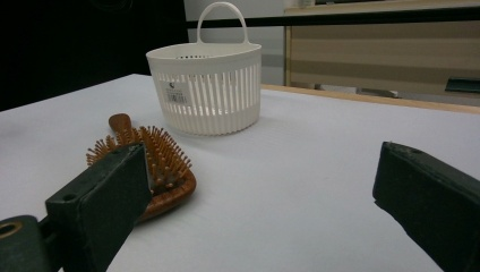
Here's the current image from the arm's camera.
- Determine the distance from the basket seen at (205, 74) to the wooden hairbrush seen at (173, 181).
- Roughly 12.9 centimetres in a straight line.
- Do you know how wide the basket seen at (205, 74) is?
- roughly 14.2 centimetres
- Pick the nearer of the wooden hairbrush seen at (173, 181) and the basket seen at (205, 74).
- Going with the wooden hairbrush.
